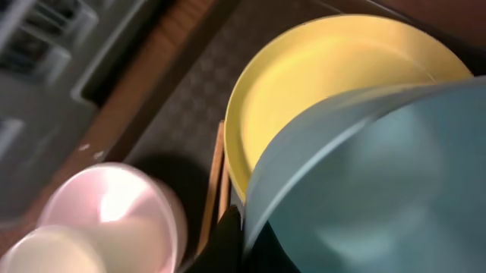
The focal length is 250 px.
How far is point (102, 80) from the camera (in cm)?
24.8
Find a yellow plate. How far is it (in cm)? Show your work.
Pixel: (343, 53)
Edges: (225, 138), (420, 31)
Size in the image = √((420 − 225)² + (138 − 31)²) = 222 px
Real size ≈ 17.3 cm
Depth = focal length × real size ÷ size in the image = 250 × 17.3 ÷ 222 = 19.5 cm
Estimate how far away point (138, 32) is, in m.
0.249
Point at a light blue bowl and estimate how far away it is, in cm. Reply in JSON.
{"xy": [367, 189], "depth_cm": 13.5}
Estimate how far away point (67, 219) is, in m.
0.205
